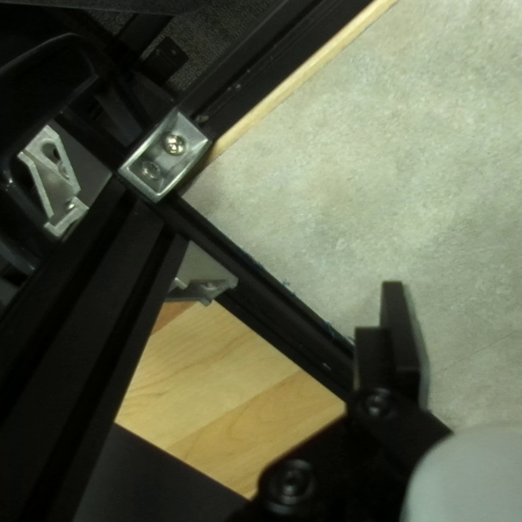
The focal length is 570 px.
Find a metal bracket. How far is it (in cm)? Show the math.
Position in the image: (173, 147)
Endpoints: (137, 187), (195, 124)
Apparent size = sqrt((195 - 137)^2 + (187 - 124)^2) = 86 px
Actual size ≈ 3.4 cm
Depth = focal length * actual size / apparent size = 570 * 3.4 / 86 = 22.5 cm
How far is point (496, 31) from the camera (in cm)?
20.6
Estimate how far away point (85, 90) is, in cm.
31.7
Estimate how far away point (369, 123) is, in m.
0.23
